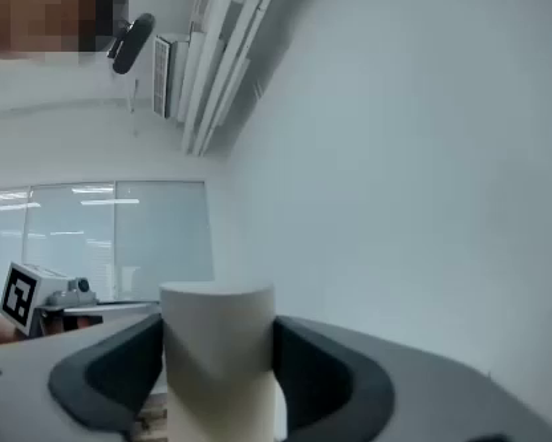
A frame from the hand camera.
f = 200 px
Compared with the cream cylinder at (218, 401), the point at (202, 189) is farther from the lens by 2.17 meters.
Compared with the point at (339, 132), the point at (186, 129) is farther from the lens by 0.86 meters.
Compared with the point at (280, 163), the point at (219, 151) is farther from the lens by 0.98 meters.
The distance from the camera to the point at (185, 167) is 2.18 meters.
